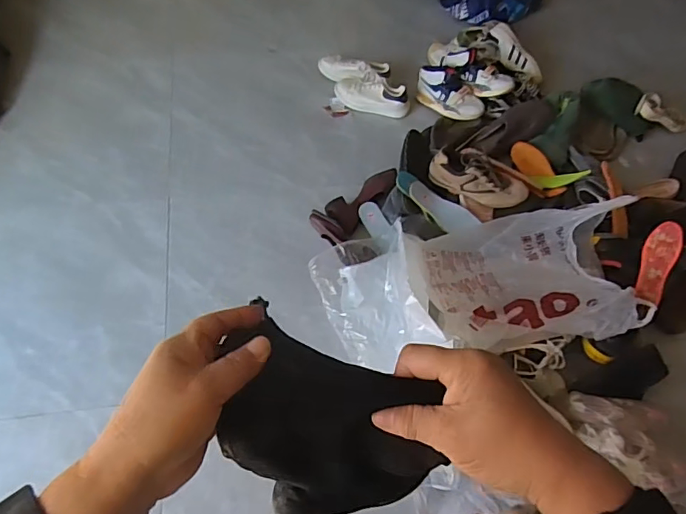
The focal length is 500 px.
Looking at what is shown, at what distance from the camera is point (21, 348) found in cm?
123.6

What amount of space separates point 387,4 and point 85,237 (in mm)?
1262

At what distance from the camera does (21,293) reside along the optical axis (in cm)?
126.4

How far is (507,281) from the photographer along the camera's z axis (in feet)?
3.886

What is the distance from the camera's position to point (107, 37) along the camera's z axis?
1.649 metres

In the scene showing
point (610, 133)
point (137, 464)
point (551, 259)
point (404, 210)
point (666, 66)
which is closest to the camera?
point (137, 464)

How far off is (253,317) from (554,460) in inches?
8.25

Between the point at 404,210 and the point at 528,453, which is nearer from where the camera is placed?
the point at 528,453

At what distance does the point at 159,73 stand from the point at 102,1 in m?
0.370

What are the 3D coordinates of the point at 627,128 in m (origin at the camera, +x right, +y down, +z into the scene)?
(0.866, -0.394, 1.554)

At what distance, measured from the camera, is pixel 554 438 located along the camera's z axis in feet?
0.917

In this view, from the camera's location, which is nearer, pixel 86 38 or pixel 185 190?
pixel 185 190

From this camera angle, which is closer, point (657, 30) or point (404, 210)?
point (404, 210)

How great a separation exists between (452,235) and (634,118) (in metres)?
0.740

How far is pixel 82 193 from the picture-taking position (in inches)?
55.83

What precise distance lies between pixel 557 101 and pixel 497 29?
0.321 m

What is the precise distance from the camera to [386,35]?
174.0 centimetres

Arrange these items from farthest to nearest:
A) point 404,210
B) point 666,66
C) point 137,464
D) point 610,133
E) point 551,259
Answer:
point 666,66 → point 610,133 → point 404,210 → point 551,259 → point 137,464

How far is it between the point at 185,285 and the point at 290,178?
428 mm

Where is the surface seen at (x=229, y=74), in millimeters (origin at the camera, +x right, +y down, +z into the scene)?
(-370, -597, 1640)

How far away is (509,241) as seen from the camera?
124.2cm

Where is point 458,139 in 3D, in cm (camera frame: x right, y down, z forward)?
(34.6, -35.3, 151.7)

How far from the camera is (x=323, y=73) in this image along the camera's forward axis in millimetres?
1638
